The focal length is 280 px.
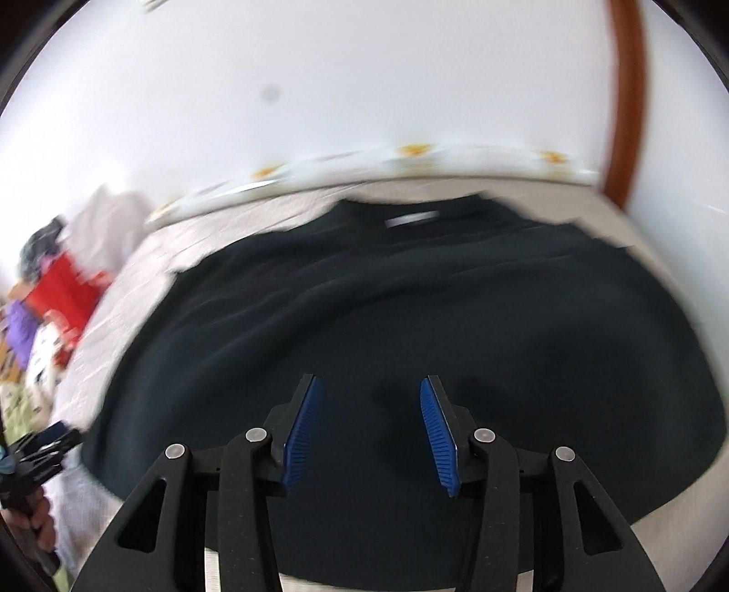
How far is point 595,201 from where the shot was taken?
348mm

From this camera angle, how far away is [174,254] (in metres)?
0.382

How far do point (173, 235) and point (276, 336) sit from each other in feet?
1.440

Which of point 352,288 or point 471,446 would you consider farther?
point 352,288

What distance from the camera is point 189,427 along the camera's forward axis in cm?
13.9

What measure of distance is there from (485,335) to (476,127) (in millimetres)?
387

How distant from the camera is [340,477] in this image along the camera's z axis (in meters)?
0.114

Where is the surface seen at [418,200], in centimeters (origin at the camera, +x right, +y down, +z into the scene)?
(6.8, -15.5, 37.0)

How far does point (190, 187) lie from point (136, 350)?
416 millimetres

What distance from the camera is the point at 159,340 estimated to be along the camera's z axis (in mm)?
190

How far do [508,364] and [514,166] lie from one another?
37.2cm

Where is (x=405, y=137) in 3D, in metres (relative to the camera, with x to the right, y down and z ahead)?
(0.057, -0.280, 0.392)

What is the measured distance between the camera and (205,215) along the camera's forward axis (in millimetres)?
447

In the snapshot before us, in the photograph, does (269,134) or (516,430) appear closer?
(516,430)

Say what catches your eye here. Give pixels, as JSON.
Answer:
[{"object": "shirt", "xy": [409, 310]}]

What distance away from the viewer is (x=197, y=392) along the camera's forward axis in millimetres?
152

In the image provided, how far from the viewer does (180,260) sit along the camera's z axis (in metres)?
0.366

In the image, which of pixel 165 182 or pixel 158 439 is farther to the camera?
pixel 165 182
